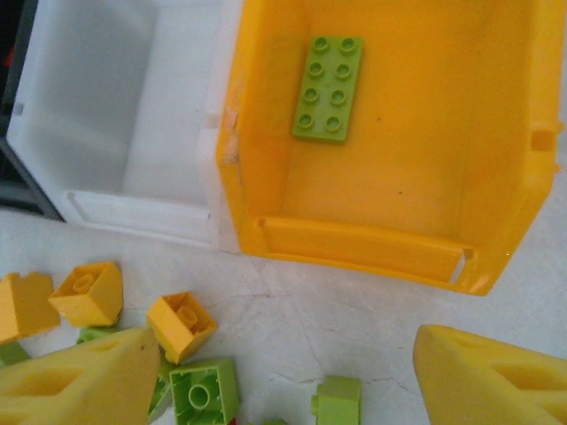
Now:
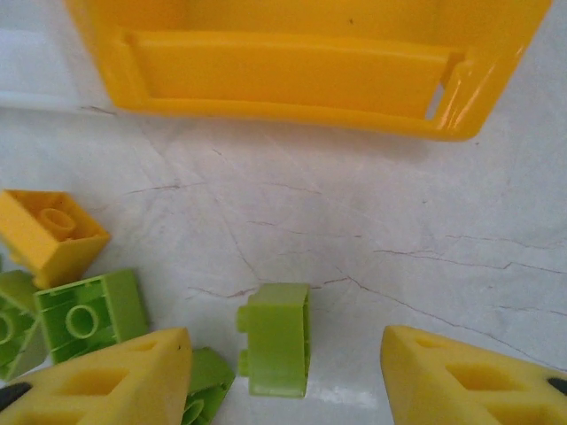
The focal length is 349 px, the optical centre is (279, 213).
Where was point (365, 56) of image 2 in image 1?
[407, 246]
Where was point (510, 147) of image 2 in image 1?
[518, 293]
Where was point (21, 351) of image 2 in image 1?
[155, 407]
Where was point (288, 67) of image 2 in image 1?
[357, 246]
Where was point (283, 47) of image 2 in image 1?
[355, 236]
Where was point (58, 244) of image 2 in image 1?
[193, 337]
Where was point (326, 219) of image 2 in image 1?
[376, 332]
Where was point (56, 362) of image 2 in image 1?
[179, 419]
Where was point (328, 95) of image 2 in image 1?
[382, 263]
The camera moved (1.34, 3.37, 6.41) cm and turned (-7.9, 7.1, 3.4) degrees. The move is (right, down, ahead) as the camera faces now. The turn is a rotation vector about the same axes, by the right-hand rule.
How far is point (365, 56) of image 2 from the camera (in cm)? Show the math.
Same point in image 1: (407, 246)
Lens distortion: small
Corrected for the turn = (407, 246) rotated by (7.9, -7.1, -3.4) degrees = (360, 191)
Shift in y = 191 - 56 = 135 px
Pixels from centre = 191 - 213 = -22 px
Depth = (focal length * move down - pixels from centre * move ahead) / shift = (349 * 3.37 - (-22) * 6.41) / 135 = (1176.13 - (-141.02)) / 135 = 1317.15 / 135 = 9.8 cm
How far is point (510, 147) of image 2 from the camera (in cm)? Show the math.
Same point in image 1: (518, 293)
Lens distortion: small
Corrected for the turn = (518, 293) rotated by (7.9, -7.1, -3.4) degrees = (458, 228)
Shift in y = 228 - 147 = 81 px
Pixels from centre = 228 - 213 = 15 px
Depth = (focal length * move down - pixels from centre * move ahead) / shift = (349 * 3.37 - 15 * 6.41) / 81 = (1176.13 - 96.15) / 81 = 1079.98 / 81 = 13.3 cm
